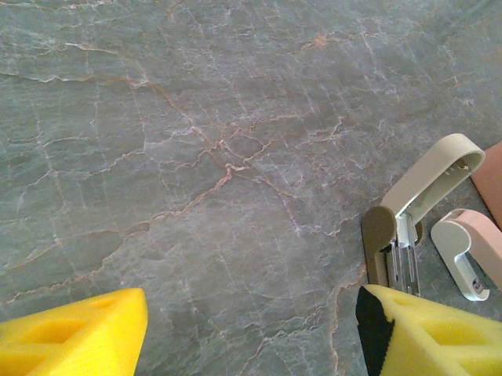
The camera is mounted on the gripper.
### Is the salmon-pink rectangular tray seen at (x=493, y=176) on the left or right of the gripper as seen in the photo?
right

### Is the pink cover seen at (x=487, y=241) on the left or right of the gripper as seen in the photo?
right

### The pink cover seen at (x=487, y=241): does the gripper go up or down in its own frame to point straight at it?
down

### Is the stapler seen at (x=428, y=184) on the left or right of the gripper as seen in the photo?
right

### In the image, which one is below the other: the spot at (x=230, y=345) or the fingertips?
the spot at (x=230, y=345)

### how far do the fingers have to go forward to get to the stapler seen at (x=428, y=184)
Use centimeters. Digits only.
8.4

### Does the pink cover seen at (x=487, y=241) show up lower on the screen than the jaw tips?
no

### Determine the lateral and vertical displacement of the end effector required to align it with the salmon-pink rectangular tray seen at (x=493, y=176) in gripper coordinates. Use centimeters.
21.1 right; 3.5 down

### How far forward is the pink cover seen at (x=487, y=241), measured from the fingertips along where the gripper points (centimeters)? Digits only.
10.1

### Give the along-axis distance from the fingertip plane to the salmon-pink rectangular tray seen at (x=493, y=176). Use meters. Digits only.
0.179

